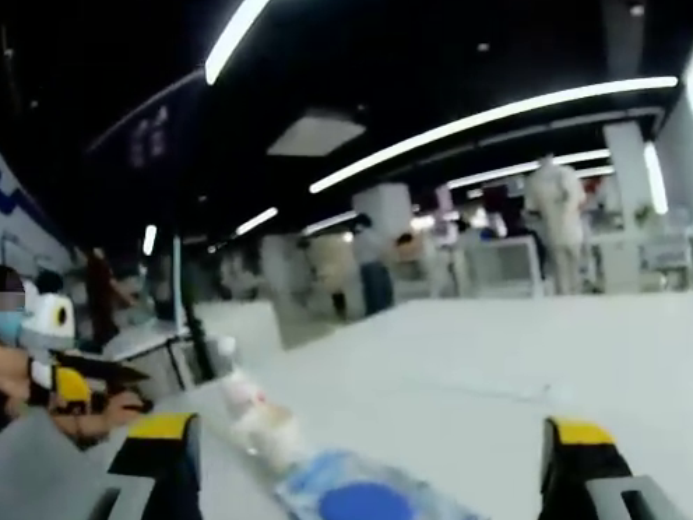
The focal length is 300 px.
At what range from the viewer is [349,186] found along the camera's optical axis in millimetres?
5383

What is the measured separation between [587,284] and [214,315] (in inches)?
133.75

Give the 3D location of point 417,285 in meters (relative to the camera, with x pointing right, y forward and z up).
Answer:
(0.697, 2.875, -0.251)

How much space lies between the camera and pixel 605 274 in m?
2.004

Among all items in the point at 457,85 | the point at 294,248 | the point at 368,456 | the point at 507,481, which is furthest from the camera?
the point at 294,248

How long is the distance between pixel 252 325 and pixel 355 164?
3498 mm

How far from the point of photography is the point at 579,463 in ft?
0.164

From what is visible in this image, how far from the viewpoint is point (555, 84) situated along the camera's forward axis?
2.489m

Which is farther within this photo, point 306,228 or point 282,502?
point 306,228

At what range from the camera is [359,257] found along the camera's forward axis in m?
3.877

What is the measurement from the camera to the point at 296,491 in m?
0.251

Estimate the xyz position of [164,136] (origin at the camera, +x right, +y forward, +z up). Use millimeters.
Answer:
(-522, 680, 364)

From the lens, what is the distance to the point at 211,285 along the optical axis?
4.915 metres

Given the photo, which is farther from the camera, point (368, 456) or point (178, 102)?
point (178, 102)

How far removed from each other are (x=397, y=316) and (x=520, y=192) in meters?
2.636

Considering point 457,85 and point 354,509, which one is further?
point 457,85

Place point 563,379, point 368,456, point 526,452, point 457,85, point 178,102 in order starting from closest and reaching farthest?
point 526,452, point 368,456, point 563,379, point 178,102, point 457,85

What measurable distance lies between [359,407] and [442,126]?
3997 millimetres

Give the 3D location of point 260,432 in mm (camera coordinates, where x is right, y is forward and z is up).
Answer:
(-101, 285, -192)

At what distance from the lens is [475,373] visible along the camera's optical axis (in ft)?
1.538

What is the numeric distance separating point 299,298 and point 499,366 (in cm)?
503.4

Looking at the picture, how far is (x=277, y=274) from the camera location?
17.292 ft

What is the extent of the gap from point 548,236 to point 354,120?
2.392m
